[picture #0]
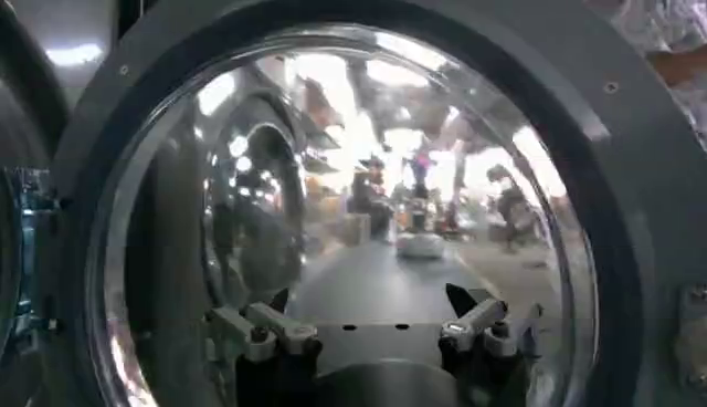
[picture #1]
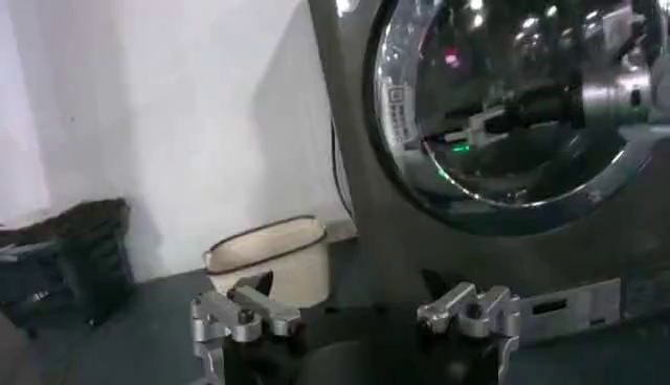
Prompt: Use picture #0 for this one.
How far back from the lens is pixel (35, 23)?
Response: Approx. 328 millimetres.

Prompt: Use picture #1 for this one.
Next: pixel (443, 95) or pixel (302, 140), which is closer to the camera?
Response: Pixel (443, 95).

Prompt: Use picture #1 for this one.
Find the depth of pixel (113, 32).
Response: Approx. 1228 millimetres.

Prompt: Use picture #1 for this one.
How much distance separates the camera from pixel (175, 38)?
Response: Approx. 1249 millimetres.

